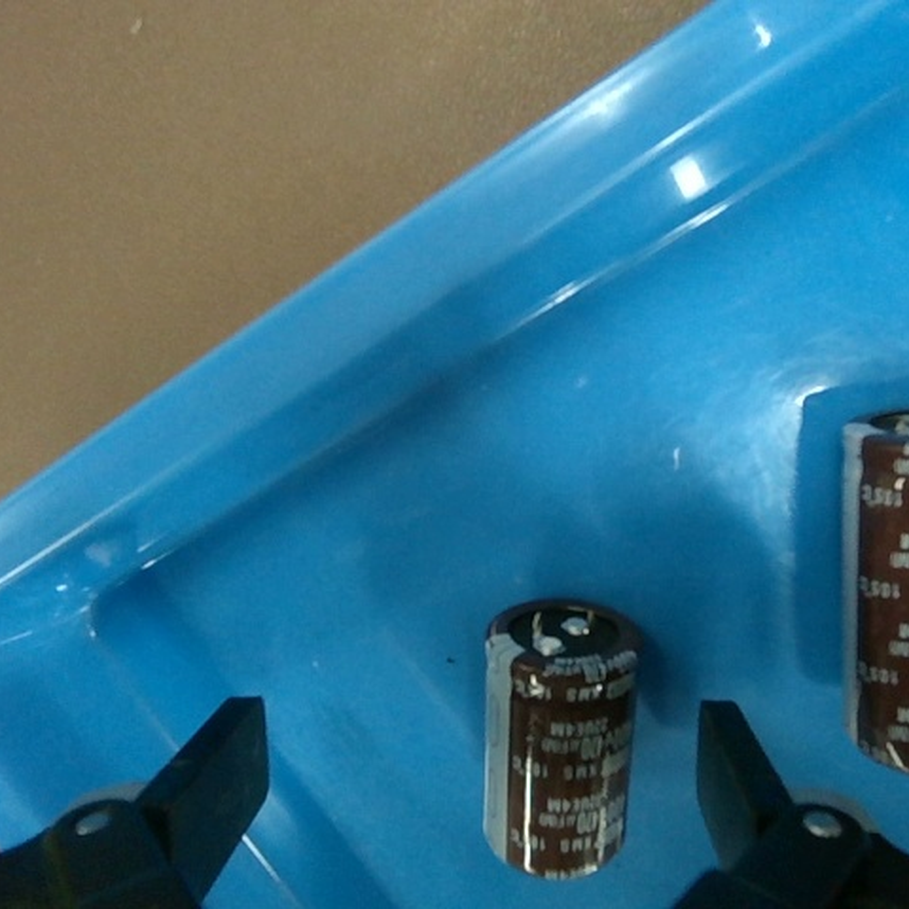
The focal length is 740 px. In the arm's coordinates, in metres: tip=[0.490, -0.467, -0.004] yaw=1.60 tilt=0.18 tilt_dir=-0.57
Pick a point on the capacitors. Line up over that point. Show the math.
Capacitors: at (567, 733)
Where the gripper would land: (484, 732)
Offset right in the picture ≈ 0.021 m
Offset up in the picture ≈ 0.020 m
Picture right, in the arm's axes = (cos(yaw), sin(yaw)) = (cos(1.60), sin(1.60)) = (-0.029, 1.000)
Picture up, in the arm's axes = (-sin(yaw), cos(yaw)) = (-1.000, -0.029)
Move = offset right × picture right + offset up × picture up = 0.021 × (-0.029, 1.000) + 0.020 × (-1.000, -0.029) = (-0.021, 0.020) m
Goal = tip + move = (0.490, -0.467) + (-0.021, 0.020) = (0.469, -0.447) m
Length of the move = √((-0.021)² + 0.020²) = 0.029 m
Lined up before moving (within 0.02 m)? 0.029 ≥ 0.02, so no
